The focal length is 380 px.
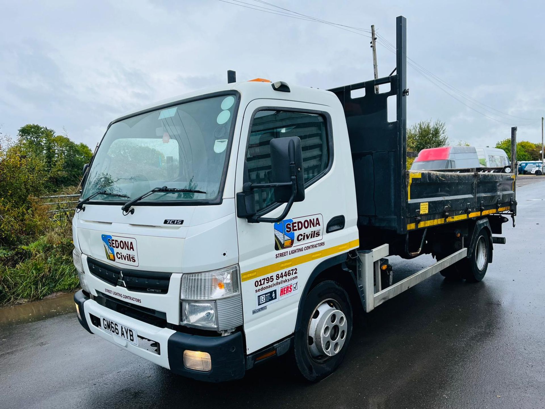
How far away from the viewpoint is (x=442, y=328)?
13.7ft

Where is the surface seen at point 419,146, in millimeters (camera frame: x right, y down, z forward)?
(12412, -4929, 31922)

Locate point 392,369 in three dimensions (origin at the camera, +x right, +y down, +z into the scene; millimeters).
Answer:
(1056, 1455, 3336)

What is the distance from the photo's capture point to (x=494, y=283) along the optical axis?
5727mm

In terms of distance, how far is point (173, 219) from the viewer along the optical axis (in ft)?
7.71

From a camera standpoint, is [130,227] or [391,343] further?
[391,343]

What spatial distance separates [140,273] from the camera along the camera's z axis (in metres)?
2.53

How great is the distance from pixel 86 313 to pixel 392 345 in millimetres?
2865

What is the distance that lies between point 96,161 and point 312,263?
213 centimetres

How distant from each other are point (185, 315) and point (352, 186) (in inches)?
71.1

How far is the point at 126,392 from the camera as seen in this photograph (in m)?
3.14

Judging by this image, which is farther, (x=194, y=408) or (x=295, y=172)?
(x=194, y=408)

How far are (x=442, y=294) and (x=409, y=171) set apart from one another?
2515 millimetres

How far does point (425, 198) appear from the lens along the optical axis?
159 inches

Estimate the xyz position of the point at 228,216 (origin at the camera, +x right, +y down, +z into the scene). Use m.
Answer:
(-0.27, 0.08, 2.32)

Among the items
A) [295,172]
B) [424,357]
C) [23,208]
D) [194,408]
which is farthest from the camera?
[23,208]

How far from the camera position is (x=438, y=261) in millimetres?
5082

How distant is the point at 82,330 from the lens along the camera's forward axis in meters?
4.59

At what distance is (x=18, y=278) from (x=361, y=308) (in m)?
5.44

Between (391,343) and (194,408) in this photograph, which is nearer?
(194,408)

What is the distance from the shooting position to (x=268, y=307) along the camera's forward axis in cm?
257

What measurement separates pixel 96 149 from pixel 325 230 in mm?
2257

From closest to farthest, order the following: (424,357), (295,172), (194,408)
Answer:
(295,172), (194,408), (424,357)
